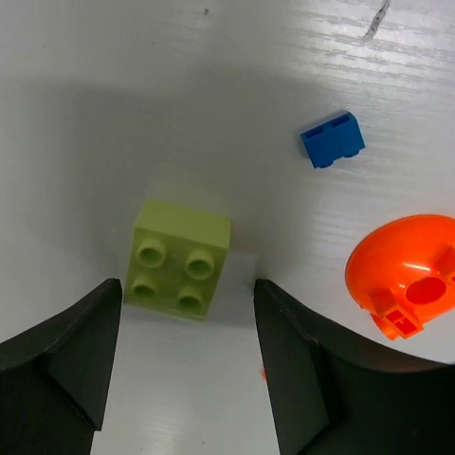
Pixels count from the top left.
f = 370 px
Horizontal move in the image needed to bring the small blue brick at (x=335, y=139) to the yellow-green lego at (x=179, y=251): left.
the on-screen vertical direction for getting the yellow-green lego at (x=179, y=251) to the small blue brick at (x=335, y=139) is up
